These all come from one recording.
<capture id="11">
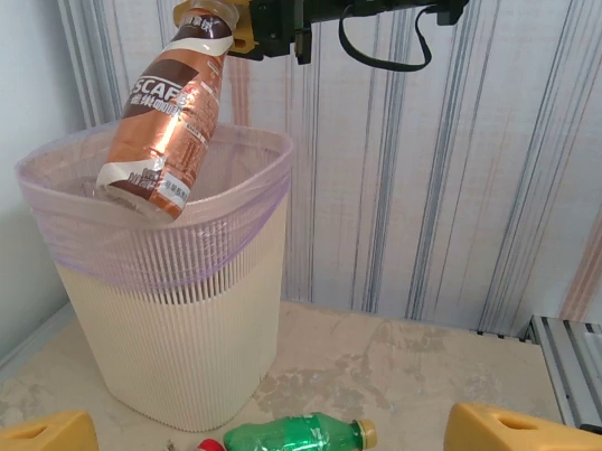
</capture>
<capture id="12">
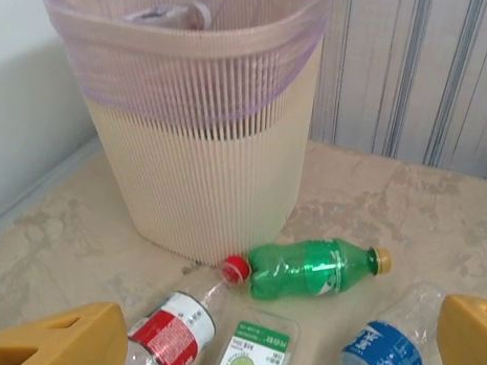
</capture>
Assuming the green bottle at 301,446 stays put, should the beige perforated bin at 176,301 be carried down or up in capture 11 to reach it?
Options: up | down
down
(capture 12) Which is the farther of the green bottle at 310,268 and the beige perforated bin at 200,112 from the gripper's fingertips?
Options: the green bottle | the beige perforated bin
the green bottle
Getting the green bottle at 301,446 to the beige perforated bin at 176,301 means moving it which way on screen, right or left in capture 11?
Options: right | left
left
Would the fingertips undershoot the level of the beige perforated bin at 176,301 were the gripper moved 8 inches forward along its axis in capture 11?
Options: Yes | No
Yes
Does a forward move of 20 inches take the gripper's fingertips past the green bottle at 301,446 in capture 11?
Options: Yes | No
Yes
